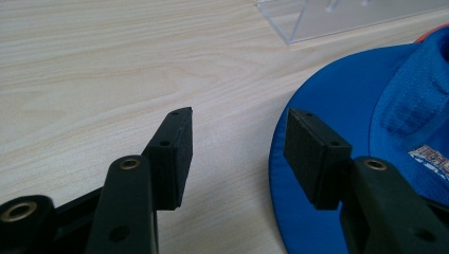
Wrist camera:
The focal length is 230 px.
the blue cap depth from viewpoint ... 0.146 meters.
